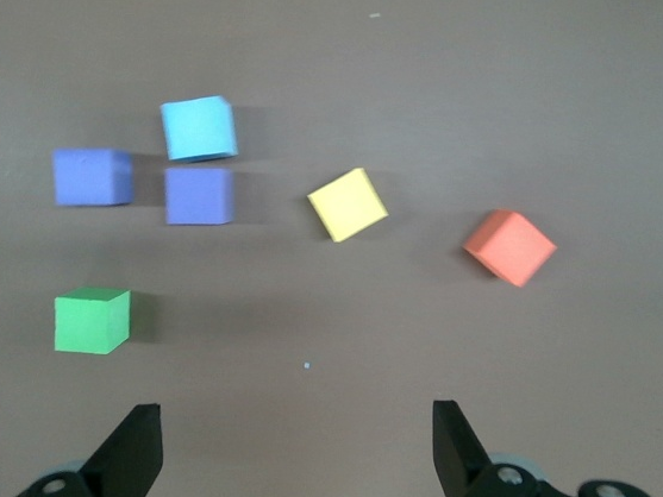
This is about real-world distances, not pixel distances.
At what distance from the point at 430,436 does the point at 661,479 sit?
313mm

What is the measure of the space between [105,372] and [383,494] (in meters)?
0.393

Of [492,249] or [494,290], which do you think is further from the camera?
[494,290]

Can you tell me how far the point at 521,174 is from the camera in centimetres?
55.6

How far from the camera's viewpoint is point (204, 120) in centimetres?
48.7

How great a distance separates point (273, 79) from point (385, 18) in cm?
14.8

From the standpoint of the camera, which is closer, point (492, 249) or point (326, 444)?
point (492, 249)

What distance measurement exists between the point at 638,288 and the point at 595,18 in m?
0.331

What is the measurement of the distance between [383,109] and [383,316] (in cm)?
25.2

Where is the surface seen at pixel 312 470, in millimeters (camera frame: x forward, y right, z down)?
(601, -25, 289)

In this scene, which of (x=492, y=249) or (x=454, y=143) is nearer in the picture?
(x=492, y=249)

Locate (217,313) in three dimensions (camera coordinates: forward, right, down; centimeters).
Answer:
(57.3, -14.2, 8.1)

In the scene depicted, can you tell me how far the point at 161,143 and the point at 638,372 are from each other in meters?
0.664

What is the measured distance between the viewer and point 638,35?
1.757 feet

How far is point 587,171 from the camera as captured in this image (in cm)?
55.6

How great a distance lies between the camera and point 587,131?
55.0 cm

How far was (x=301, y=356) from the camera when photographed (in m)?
0.581

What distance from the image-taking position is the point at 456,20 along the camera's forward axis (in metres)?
0.531

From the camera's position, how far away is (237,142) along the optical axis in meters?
0.547

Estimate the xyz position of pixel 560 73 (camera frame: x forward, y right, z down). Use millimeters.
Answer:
(540, 271, -208)

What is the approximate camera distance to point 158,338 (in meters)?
0.576
